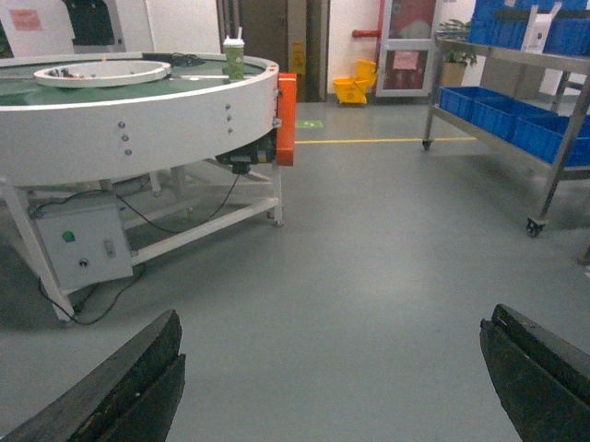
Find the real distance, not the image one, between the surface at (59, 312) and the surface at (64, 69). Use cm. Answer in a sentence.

The surface at (64, 69) lies at a distance from the surface at (59, 312) of about 121.8 cm.

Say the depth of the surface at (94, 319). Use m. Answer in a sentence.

From the lens, the surface at (94, 319) is about 1.515 m away.

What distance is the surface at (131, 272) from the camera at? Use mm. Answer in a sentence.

Measured from the camera, the surface at (131, 272) is 1492 mm away.

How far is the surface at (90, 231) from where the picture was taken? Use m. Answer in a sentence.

Measured from the camera, the surface at (90, 231) is 1.340 m away.

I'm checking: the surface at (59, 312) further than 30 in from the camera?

yes

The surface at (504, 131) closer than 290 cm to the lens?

yes

